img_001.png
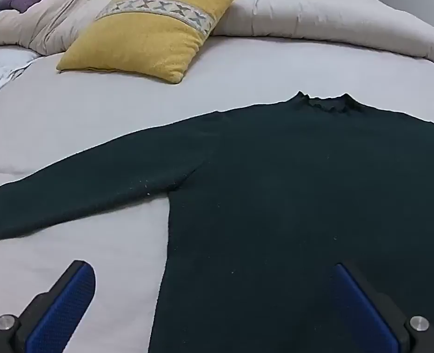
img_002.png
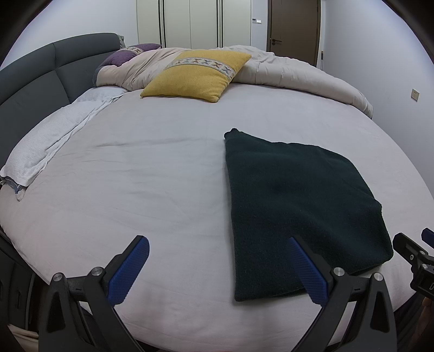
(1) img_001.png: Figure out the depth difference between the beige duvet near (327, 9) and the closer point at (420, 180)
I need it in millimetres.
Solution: approx. 407 mm
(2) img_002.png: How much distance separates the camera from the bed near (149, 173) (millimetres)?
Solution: approx. 292 mm
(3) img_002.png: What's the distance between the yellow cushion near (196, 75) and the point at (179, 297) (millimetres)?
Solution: approx. 724 mm
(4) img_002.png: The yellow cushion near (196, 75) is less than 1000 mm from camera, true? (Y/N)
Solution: Y
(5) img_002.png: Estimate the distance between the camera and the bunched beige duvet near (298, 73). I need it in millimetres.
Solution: approx. 666 mm
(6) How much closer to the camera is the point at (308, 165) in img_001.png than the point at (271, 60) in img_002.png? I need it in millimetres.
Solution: 494 mm
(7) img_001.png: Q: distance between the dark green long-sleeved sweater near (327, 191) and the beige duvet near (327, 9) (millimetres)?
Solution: approx. 707 mm
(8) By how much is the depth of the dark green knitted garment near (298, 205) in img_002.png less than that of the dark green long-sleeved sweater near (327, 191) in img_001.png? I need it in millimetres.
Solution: 109 mm
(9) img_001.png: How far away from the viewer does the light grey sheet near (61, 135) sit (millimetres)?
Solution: approx. 445 mm
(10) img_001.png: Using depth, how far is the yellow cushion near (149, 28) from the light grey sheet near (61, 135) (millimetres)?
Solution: approx. 346 mm
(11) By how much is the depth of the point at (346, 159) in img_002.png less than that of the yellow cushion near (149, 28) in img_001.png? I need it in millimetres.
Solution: 342 mm
